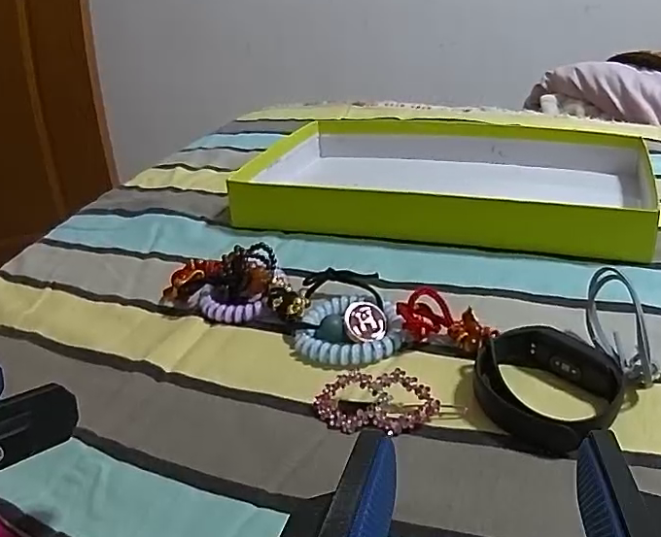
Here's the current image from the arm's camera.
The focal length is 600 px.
From where the picture was taken, pixel column 390, row 533 is about 18.4 cm away.
From where the picture was taken, pixel column 643, row 372 is about 22.9 cm away.
From where the picture was taken, pixel column 558, row 77 is about 84.3 cm away.
From where the picture was taken, pixel column 267, row 143 is about 58.6 cm away.
From where the picture was taken, pixel column 206, row 450 is about 23.2 cm away.
From where the picture was taken, pixel column 138, row 246 is about 41.4 cm away.
In camera coordinates, pixel column 368, row 486 has a depth of 9.9 cm.
